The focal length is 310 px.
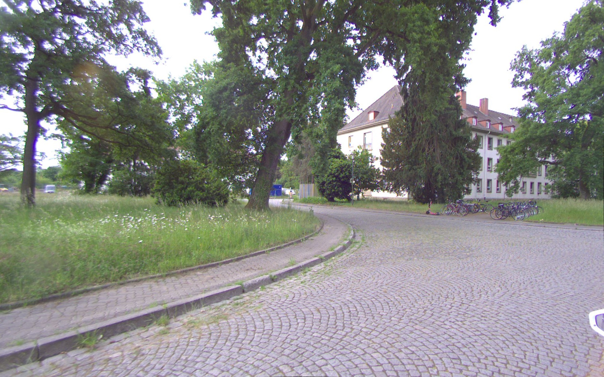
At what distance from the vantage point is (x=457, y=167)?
28.7 meters

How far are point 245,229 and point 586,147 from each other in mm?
38803

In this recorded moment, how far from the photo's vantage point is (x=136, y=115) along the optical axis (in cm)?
1615

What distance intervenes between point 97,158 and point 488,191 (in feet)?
205

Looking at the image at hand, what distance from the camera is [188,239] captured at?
7161 mm

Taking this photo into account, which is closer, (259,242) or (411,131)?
(259,242)

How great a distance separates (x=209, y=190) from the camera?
73.9 ft

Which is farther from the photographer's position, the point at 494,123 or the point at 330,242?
the point at 494,123

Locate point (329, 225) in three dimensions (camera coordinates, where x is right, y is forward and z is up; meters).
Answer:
(1.06, 13.22, -1.44)

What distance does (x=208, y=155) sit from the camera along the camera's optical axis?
60.0ft

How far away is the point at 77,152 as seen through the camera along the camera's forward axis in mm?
37631

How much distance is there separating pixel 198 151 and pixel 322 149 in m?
6.89

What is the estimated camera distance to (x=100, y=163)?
39712mm

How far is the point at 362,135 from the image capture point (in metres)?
50.8

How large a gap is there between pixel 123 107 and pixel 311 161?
10.5 m

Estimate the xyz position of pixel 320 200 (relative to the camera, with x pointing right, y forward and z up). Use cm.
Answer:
(195, 3789, -118)

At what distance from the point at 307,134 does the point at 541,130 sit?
35.5 m

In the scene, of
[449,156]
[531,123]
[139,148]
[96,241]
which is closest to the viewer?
[96,241]

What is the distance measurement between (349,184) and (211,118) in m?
25.0

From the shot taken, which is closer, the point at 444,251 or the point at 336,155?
the point at 444,251

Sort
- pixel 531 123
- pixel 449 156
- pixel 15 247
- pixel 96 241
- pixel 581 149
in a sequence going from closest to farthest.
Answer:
pixel 15 247 → pixel 96 241 → pixel 449 156 → pixel 581 149 → pixel 531 123

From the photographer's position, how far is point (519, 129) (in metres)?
35.7

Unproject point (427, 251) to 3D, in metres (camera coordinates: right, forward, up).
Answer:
(3.23, 8.14, -1.53)
